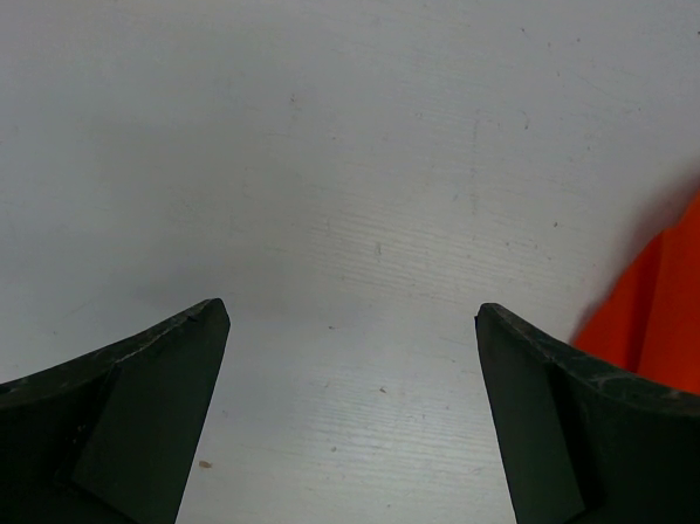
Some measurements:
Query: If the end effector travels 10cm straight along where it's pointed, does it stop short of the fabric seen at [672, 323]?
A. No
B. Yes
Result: A. No
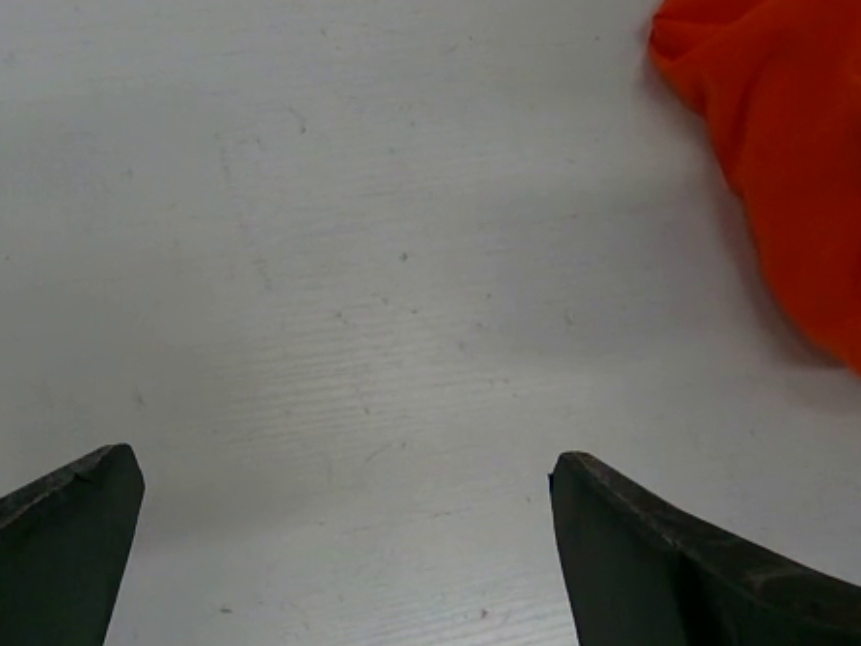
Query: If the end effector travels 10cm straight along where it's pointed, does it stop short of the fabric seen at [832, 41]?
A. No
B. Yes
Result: B. Yes
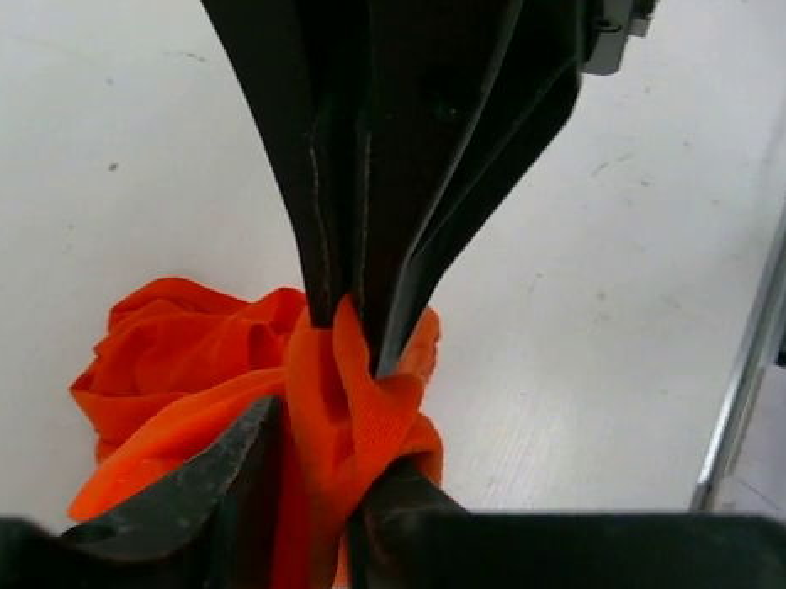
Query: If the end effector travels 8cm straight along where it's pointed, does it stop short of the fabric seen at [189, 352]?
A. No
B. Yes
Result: B. Yes
